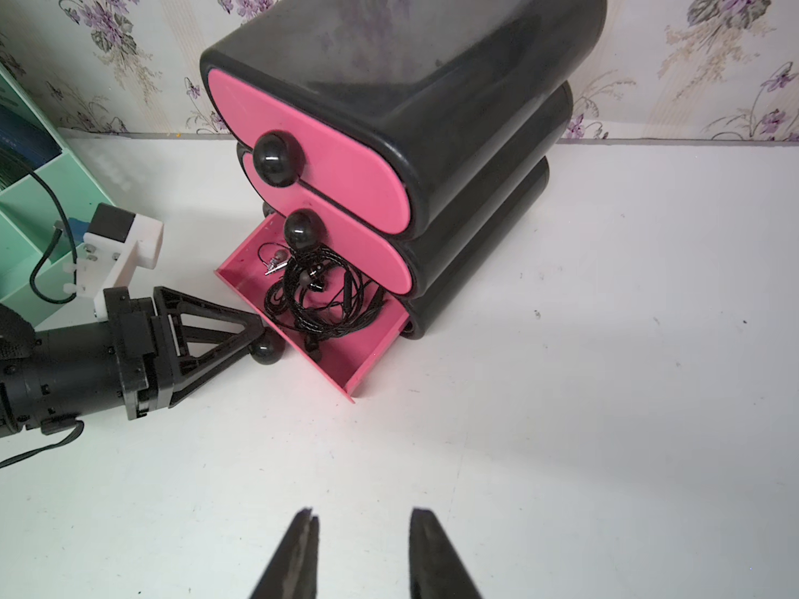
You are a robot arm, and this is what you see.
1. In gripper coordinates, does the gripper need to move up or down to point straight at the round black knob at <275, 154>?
up
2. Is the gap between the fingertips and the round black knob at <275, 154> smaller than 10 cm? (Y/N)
N
